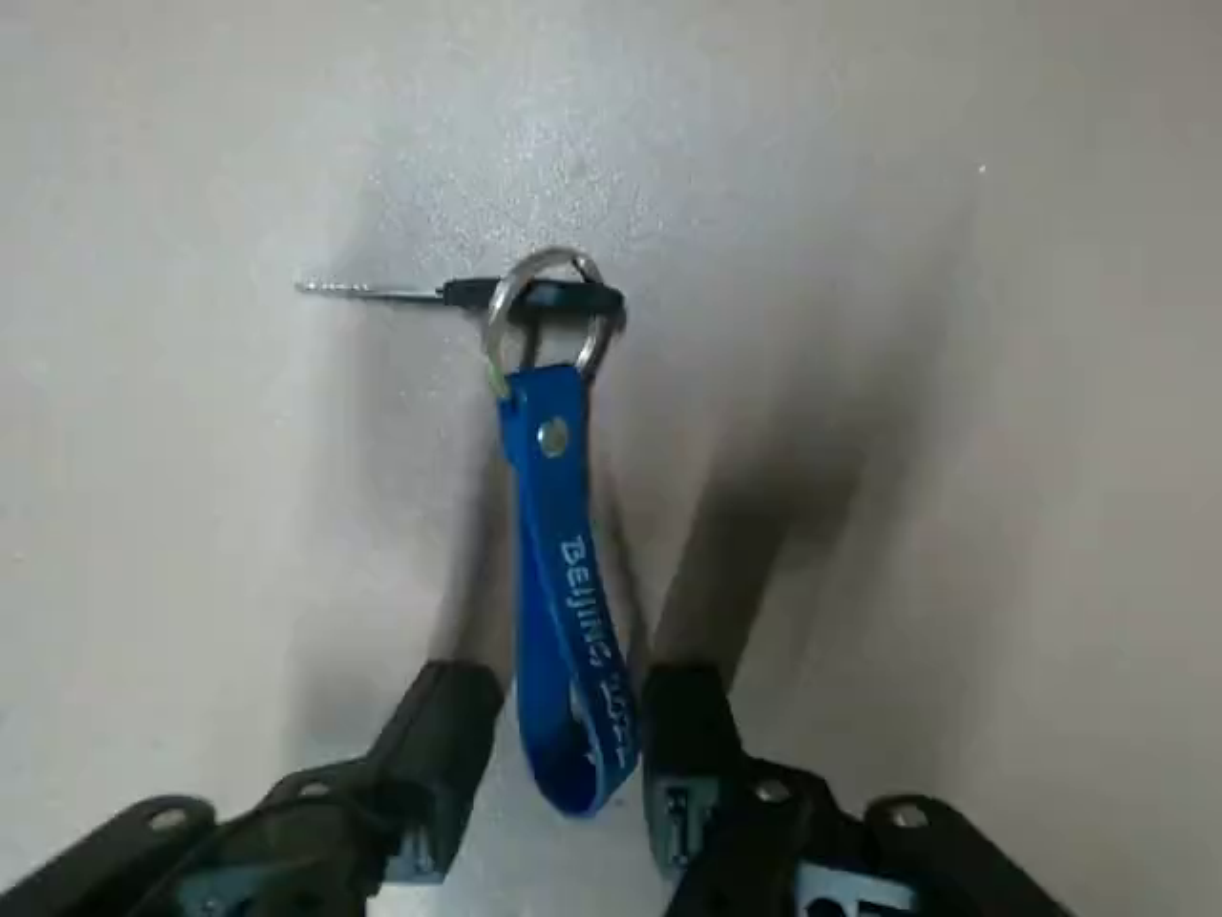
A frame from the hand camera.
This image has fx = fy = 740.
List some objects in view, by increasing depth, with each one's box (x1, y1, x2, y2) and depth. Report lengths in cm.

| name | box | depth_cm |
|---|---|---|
| small black screwdriver | [296, 277, 624, 327] | 13.9 |
| blue keychain strap | [500, 365, 638, 816] | 15.4 |

